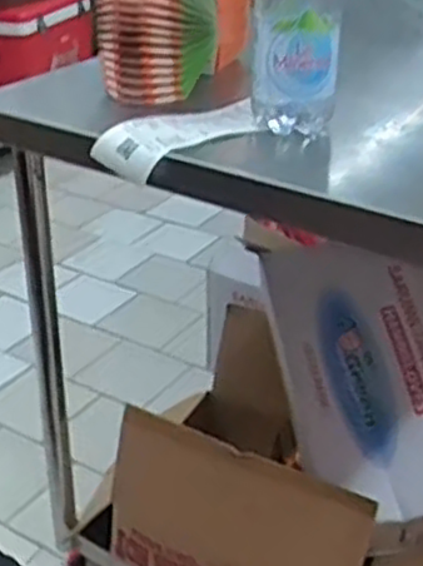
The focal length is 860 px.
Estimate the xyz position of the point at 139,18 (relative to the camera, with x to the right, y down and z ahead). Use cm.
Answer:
(-8.3, -30.5, 97.7)

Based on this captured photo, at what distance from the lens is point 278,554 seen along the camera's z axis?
1108mm

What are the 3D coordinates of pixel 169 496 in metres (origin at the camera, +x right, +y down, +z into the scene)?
(-0.056, 0.284, 1.156)

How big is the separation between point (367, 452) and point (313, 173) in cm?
41.6

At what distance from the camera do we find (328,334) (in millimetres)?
1226

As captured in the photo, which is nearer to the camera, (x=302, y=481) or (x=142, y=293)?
(x=302, y=481)

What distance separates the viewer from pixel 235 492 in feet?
3.628

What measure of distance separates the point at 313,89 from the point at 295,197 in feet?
0.527

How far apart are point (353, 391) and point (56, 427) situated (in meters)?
0.428

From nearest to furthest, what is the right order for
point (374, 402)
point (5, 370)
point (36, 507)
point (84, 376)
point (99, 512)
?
point (374, 402), point (99, 512), point (36, 507), point (5, 370), point (84, 376)

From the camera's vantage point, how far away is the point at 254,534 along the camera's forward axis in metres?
1.114

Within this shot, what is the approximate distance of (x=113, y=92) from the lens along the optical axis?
3.349 feet

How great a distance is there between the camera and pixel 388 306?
4.132ft

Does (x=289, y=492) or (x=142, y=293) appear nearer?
(x=289, y=492)

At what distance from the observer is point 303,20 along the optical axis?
84.0 centimetres

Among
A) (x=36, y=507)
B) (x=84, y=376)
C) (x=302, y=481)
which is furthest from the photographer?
(x=84, y=376)

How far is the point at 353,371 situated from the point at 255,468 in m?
0.214

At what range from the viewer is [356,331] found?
1.238 meters

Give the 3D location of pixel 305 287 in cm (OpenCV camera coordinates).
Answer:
(13.4, 0.6, 123.3)

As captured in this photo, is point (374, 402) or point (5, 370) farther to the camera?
point (5, 370)

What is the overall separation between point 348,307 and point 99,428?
2.768ft

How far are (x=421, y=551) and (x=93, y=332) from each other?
1.283m

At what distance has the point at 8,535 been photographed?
156.7 cm
